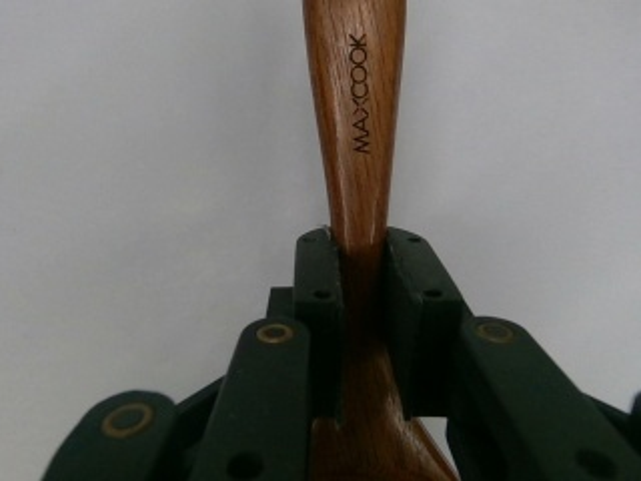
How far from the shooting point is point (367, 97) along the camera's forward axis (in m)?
0.089

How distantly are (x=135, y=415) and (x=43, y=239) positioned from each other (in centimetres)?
10.1

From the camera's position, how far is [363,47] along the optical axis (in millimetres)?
88

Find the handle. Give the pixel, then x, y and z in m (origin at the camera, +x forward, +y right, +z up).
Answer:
[357,121], at (0.089, 0.008, 0.024)

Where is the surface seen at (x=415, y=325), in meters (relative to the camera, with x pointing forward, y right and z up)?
(0.074, 0.016, -0.014)

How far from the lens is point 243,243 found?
13.5 cm

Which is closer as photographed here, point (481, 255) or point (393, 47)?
point (393, 47)

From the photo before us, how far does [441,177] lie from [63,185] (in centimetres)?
11.9

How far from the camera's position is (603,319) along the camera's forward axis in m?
0.143

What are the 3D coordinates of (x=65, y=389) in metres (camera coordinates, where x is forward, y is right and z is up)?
(0.130, -0.078, -0.046)

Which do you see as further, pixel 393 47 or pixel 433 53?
pixel 433 53

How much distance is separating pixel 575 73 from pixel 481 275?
0.075m

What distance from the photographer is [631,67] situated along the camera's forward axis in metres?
0.146

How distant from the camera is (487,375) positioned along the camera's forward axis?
60 mm

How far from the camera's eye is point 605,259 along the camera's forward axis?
143mm

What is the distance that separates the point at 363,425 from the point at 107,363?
0.085 m

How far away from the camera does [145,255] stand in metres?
0.133
